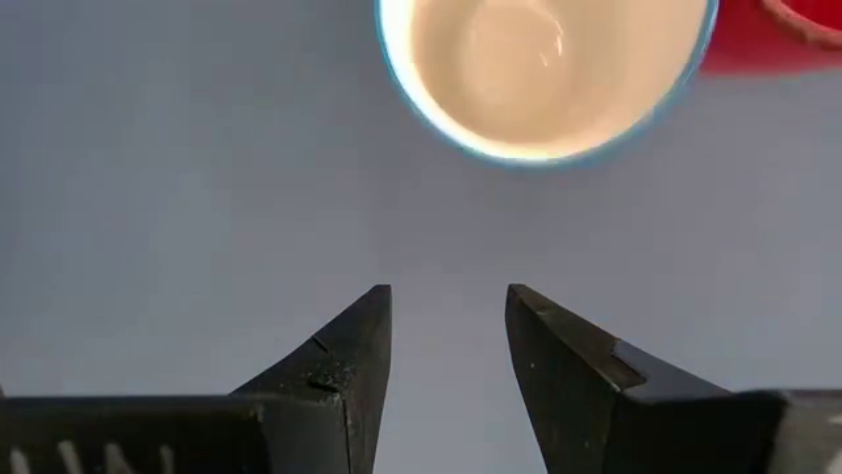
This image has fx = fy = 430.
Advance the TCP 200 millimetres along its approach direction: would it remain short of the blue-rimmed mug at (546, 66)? no
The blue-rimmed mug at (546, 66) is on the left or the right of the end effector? Right, as far as I can tell.
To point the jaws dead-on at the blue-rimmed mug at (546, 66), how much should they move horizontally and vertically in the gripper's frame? Move 49 millimetres right and 61 millimetres up.
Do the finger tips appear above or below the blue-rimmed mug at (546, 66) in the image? The finger tips appear below the blue-rimmed mug at (546, 66) in the image.
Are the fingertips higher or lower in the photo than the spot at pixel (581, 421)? The fingertips are higher in the photo.
